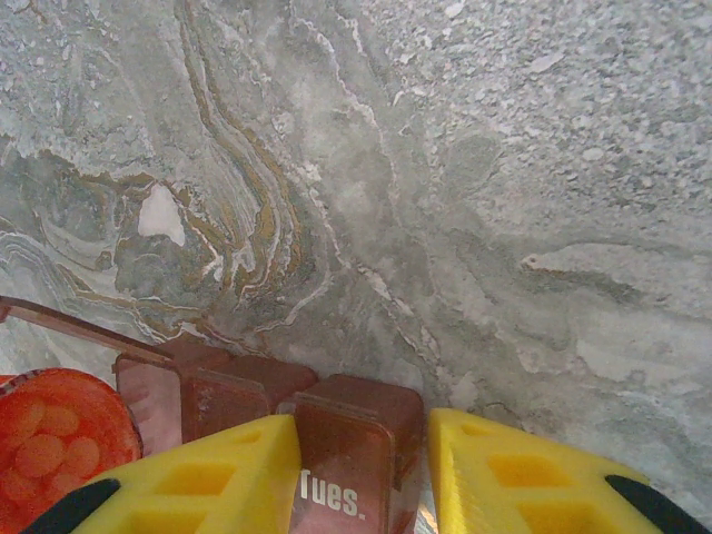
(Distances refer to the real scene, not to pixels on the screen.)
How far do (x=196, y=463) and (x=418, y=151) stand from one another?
0.076 m

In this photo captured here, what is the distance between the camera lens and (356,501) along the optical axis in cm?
8.9

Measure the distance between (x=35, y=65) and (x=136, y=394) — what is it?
13.2 cm

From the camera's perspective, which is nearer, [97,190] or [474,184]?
[474,184]

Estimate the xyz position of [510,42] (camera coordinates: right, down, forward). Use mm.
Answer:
(31, -46, 88)

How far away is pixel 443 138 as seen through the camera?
0.314 ft

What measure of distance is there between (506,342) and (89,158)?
149 millimetres

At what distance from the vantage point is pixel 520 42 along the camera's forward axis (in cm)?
8.7

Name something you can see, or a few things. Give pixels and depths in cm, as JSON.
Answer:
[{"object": "reddish-brown containers", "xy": [356, 427], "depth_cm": 8.7}]

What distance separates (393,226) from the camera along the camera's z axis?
103 millimetres

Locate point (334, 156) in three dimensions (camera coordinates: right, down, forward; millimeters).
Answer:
(-6, -28, 108)

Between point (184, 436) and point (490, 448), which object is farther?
point (184, 436)

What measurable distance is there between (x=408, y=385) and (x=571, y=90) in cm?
7.3

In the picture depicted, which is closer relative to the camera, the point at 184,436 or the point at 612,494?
the point at 612,494

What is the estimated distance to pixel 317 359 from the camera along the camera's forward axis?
0.116m

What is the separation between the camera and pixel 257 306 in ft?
0.405

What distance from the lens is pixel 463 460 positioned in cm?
6.9

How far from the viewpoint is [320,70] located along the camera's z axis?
107 millimetres
